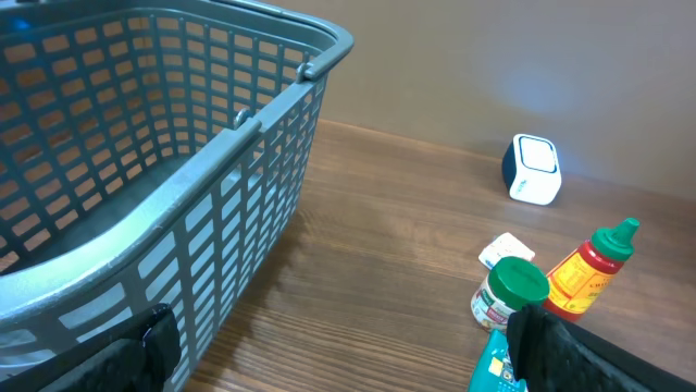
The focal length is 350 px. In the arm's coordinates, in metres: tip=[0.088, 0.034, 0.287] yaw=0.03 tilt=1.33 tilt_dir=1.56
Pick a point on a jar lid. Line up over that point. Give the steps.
Jar lid: pixel (518, 282)
Spot straight below the gripper: below the image
Error right in the image ≈ 0.241 m
Error up in the image ≈ 0.204 m
Image right, in the arm's axes = (cos(yaw), sin(yaw)) = (cos(0.03), sin(0.03)) = (1.000, 0.030)
Image up, in the arm's axes = (-sin(yaw), cos(yaw)) = (-0.030, 1.000)
Move = error right × image right + error up × image up = 0.241 × (1.000, 0.030) + 0.204 × (-0.030, 1.000) = (0.235, 0.211) m
Target = tip + move = (0.088, 0.034) + (0.235, 0.211) = (0.323, 0.245) m
Distance to move = √(0.235² + 0.211²) = 0.316 m
Lined up already (within 0.02 m)? 0.316 ≥ 0.02, so no
